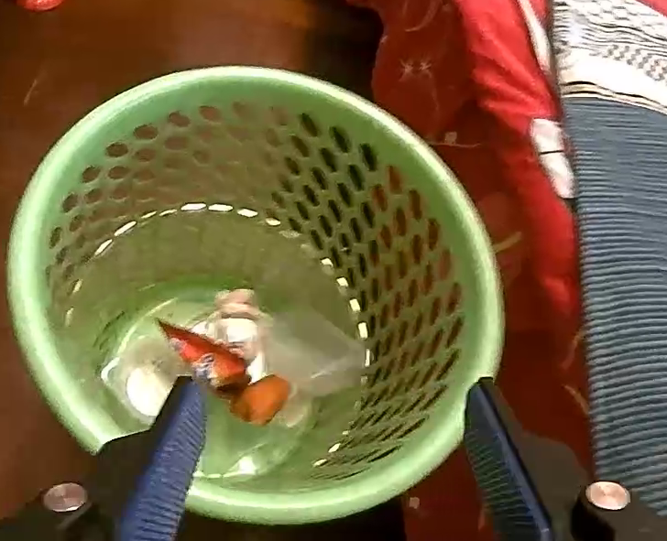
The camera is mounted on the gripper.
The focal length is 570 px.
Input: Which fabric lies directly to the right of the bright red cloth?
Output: A ribbed blue-grey fabric lies next to the red cloth on its right.
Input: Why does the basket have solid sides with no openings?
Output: The basket's sides aren't solid; they are covered in rows of holes.
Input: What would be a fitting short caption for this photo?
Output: Looking down into a wastebasket
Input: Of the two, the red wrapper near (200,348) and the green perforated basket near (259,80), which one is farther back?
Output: It's the red wrapper.
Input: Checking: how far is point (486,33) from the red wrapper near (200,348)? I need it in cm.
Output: About 32.2 cm apart.
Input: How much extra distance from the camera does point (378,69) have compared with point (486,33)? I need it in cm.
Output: I'd say 29.8 cm.
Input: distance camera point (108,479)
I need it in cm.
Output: Point (108,479) sits about 8.0 cm away.
